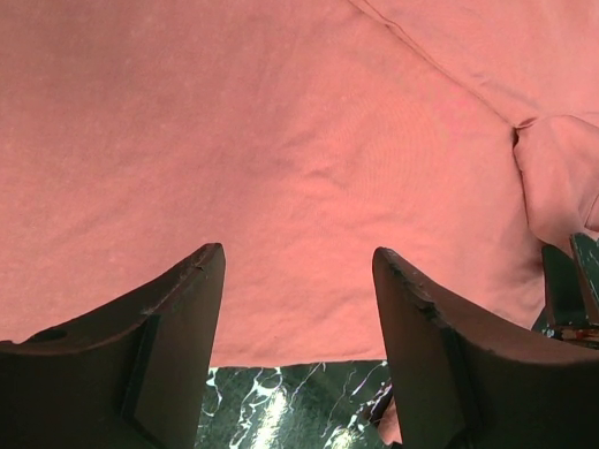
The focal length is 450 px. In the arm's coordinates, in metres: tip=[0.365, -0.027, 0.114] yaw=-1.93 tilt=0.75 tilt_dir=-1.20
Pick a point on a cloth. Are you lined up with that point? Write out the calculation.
Cloth: pixel (308, 92)
Going straight down, the gripper lands at: (186, 171)
Offset right in the image ~ 0.072 m
Offset up in the image ~ 0.035 m
Image right, in the arm's axes = (cos(yaw), sin(yaw)) = (cos(-1.93), sin(-1.93)) = (-0.352, -0.936)
Image up, in the arm's axes = (-sin(yaw), cos(yaw)) = (0.936, -0.352)
Move = offset right * image right + offset up * image up = 0.072 * (-0.352, -0.936) + 0.035 * (0.936, -0.352) = (0.007, -0.080) m
Target = tip + move = (0.365, -0.027) + (0.007, -0.080) = (0.372, -0.107) m
Length of the move = sqrt(0.007**2 + (-0.080)**2) = 0.080 m
Lined up (within 0.02 m)? 0.080 >= 0.02, so no
